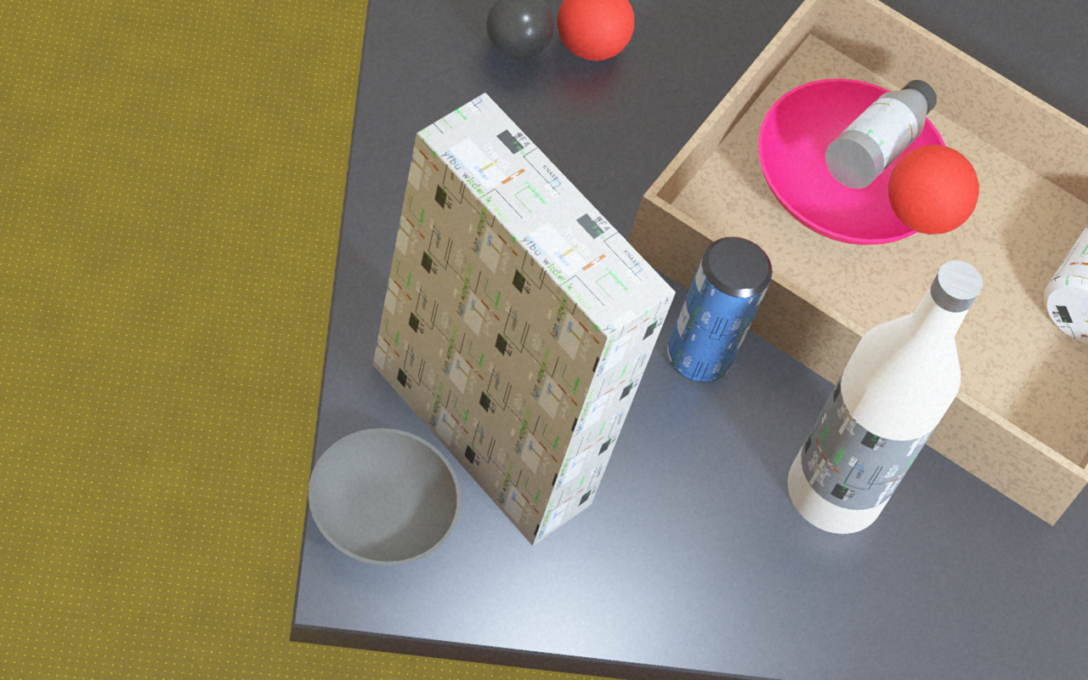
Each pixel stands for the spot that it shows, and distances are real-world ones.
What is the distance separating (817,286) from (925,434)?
0.855ft

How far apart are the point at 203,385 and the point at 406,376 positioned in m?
1.11

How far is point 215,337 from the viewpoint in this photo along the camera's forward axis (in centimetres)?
276.7

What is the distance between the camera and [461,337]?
155.1 cm

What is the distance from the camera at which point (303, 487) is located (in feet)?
8.79

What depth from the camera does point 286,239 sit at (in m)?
2.86

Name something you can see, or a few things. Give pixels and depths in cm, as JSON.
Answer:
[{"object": "bottle", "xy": [883, 408], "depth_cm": 153.6}, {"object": "bowl", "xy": [384, 496], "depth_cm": 164.0}]

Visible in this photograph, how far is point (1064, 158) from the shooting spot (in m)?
1.87

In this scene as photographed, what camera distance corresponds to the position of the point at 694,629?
1.63 m

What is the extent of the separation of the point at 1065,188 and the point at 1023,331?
155 mm

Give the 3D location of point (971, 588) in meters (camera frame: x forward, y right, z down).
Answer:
(1.684, 0.323, 0.188)

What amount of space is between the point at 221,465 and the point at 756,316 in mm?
1090

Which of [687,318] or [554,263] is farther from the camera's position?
[687,318]

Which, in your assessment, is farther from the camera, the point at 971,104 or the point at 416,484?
the point at 971,104

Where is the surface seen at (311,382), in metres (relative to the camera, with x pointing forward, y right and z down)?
(2.756, -0.287, 0.052)

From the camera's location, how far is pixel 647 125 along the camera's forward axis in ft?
6.11

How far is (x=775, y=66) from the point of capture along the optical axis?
1.88m
